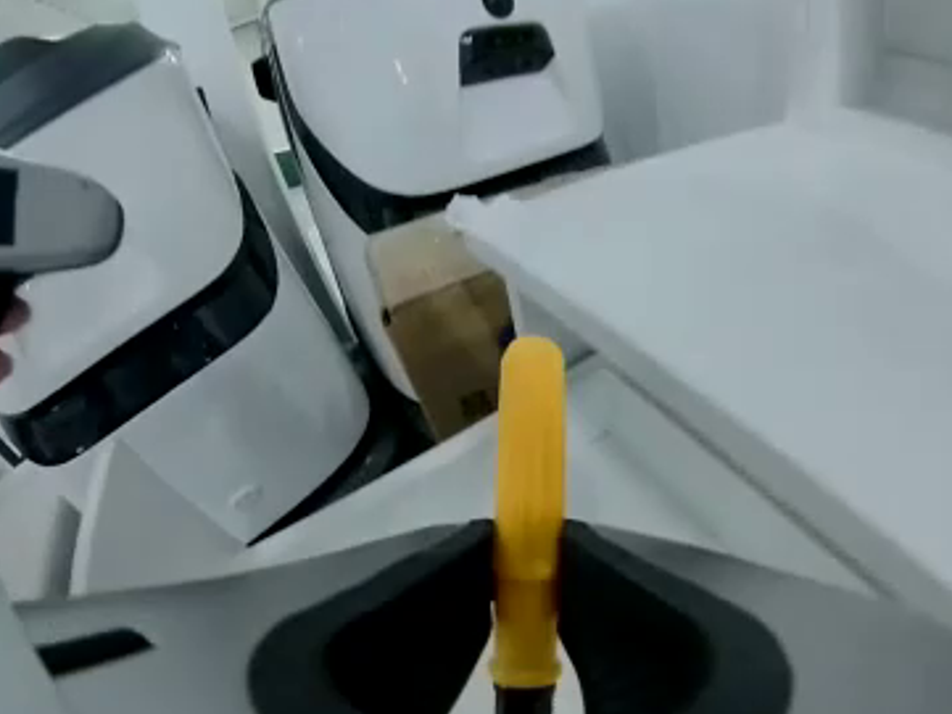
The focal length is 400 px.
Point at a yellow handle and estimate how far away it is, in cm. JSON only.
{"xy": [523, 609], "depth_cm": 9.6}
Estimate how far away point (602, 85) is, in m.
0.860
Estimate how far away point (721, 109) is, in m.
0.631
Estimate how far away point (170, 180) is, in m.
0.406
